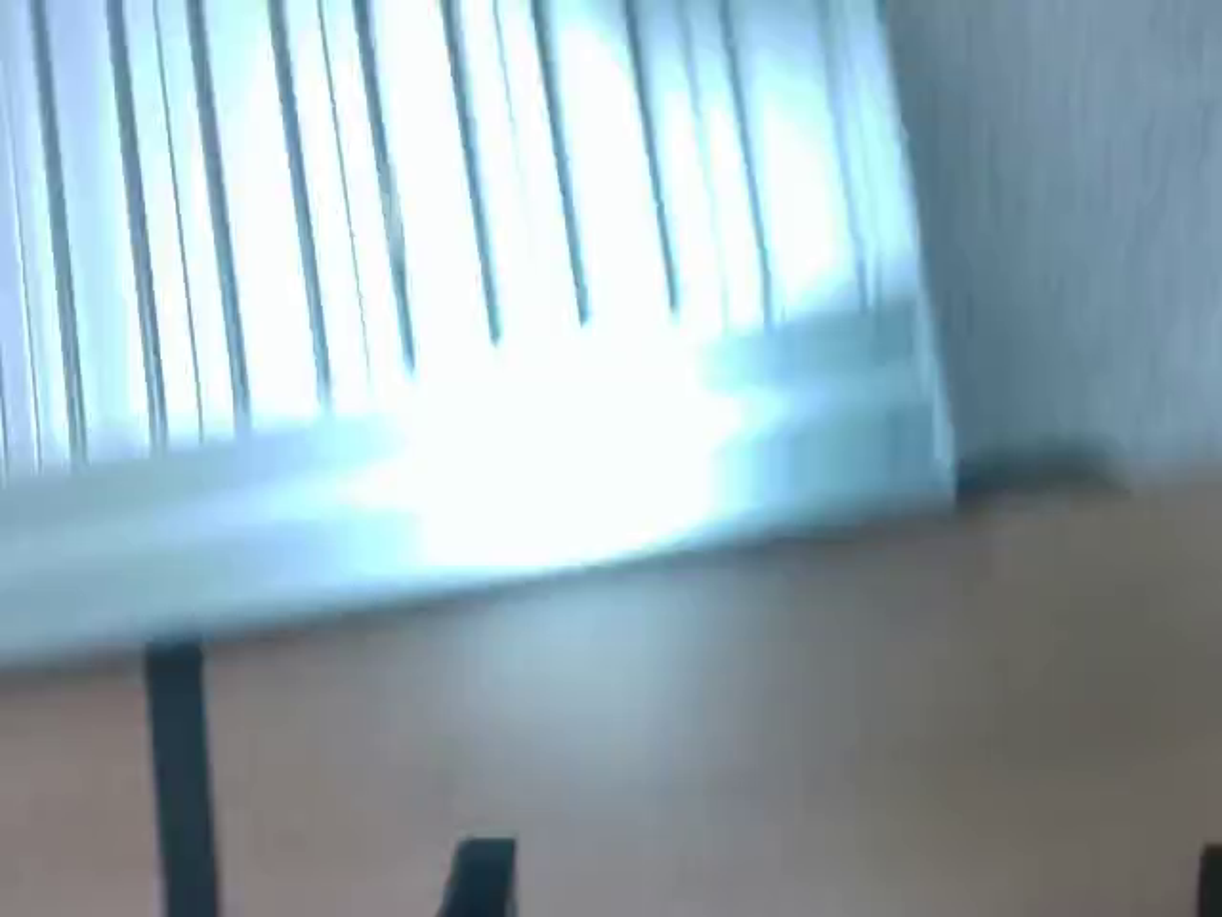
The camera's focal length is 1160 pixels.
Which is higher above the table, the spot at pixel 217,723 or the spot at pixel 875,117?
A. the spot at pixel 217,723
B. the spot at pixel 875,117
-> B
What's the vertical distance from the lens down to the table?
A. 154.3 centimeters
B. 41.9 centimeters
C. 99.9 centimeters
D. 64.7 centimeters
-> B
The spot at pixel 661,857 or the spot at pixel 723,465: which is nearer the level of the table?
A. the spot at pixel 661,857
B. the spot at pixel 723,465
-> A
